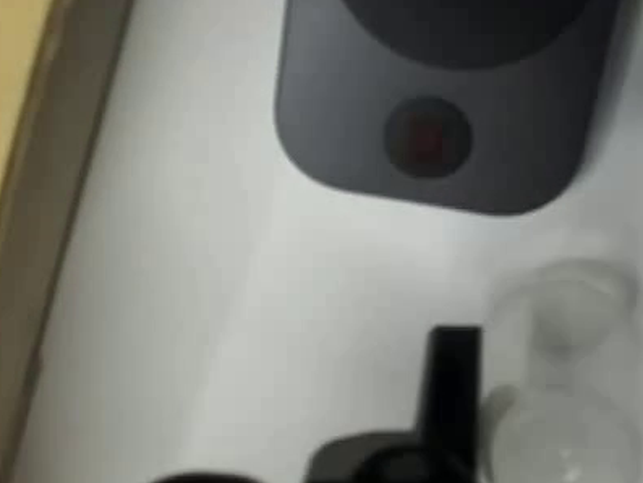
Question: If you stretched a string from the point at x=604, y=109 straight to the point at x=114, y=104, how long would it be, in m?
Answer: about 0.073 metres

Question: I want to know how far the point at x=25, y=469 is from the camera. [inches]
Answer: about 8.5 inches

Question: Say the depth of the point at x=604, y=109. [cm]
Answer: about 17.4 centimetres

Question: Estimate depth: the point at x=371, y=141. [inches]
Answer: about 6.9 inches

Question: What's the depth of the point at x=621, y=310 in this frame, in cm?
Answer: about 18.8 centimetres

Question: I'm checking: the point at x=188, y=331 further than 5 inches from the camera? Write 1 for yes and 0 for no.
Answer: 1

